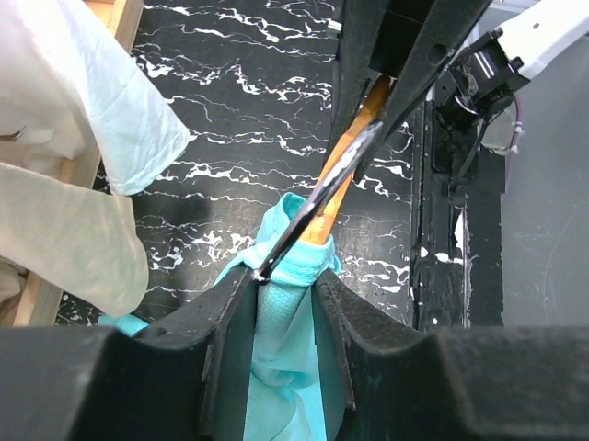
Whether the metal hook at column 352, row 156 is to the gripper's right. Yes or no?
Yes.

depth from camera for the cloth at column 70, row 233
24.0 cm.

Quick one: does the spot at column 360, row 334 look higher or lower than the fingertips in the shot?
Lower.

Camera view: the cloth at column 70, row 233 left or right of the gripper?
Left.

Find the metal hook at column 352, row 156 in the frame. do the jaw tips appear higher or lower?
Lower.

